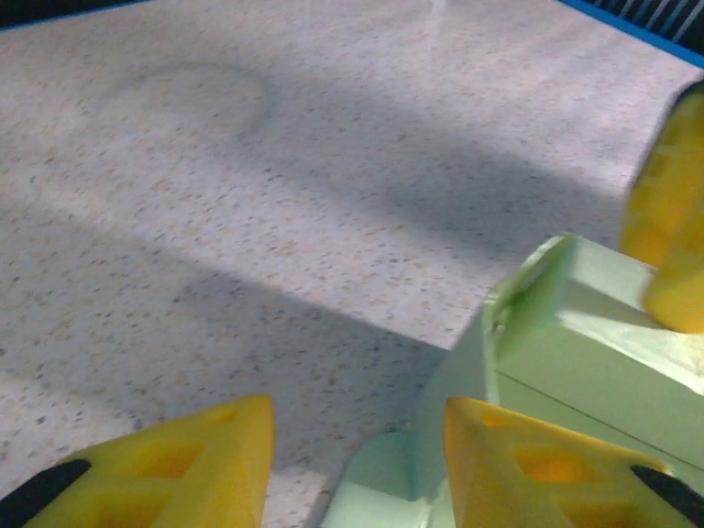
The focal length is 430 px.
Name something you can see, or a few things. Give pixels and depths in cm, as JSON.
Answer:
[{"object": "box", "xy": [583, 352], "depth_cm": 12.6}]

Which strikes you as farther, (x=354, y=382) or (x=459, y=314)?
(x=459, y=314)

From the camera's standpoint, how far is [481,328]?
12.6 cm

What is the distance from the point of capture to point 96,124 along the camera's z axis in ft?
0.954

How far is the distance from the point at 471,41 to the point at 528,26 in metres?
0.099

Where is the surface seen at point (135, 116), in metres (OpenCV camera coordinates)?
(-0.153, -0.104, 0.301)

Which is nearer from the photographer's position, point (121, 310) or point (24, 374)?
point (24, 374)

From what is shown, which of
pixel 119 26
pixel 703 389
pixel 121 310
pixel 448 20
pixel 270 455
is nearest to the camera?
pixel 270 455

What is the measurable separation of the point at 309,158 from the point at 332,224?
6.2cm

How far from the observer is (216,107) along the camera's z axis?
1.049 feet

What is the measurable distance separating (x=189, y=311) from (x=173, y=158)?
11.9 centimetres

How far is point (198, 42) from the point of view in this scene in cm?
37.2

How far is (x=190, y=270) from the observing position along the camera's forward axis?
0.759ft

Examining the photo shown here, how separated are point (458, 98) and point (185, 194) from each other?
0.811 feet

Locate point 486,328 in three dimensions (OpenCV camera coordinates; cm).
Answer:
(3.9, 1.9, 12.4)

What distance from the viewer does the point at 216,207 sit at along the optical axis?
0.261m

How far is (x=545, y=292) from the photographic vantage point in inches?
5.35

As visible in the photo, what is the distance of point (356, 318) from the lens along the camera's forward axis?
22.7 cm
